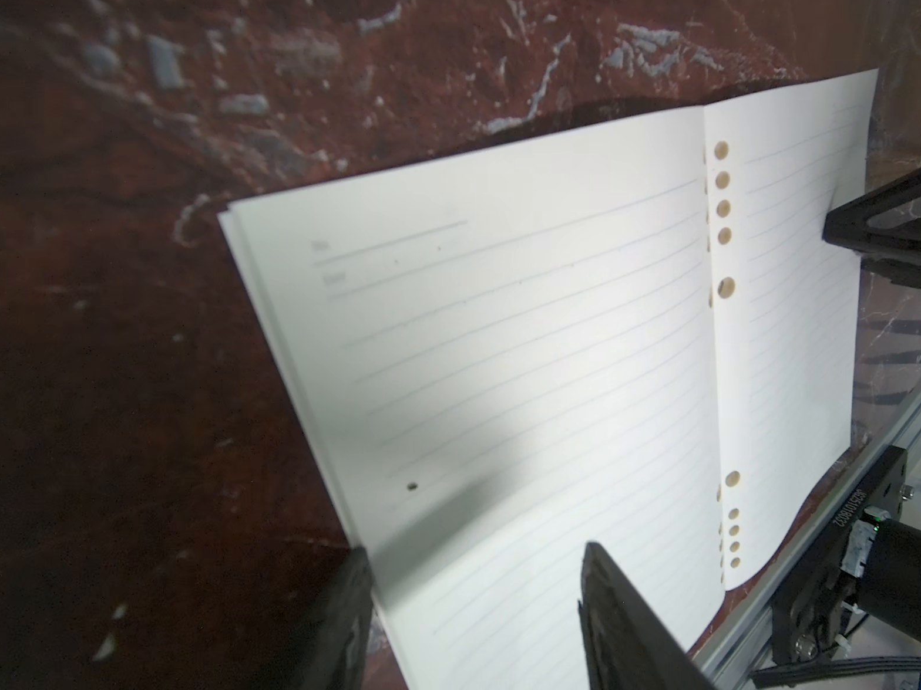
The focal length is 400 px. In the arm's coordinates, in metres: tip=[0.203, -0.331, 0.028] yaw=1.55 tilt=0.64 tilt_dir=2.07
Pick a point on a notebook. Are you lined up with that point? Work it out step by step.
Notebook: pixel (560, 319)
Spot straight below the gripper: (445, 525)
Gap right in the image ≈ 0.037 m
Gap up in the image ≈ 0.051 m
Image right, in the arm's axes = (cos(yaw), sin(yaw)) = (cos(1.55), sin(1.55)) = (0.021, 1.000)
Image up, in the arm's axes = (-sin(yaw), cos(yaw)) = (-1.000, 0.021)
Move = gap right × image right + gap up × image up = 0.037 × (0.021, 1.000) + 0.051 × (-1.000, 0.021) = (-0.050, 0.038) m
Target = tip + move = (0.203, -0.331) + (-0.050, 0.038) = (0.153, -0.293) m
Distance to move = √((-0.050)² + 0.038²) = 0.063 m
Lined up (within 0.02 m)? 0.063 ≥ 0.02, so no
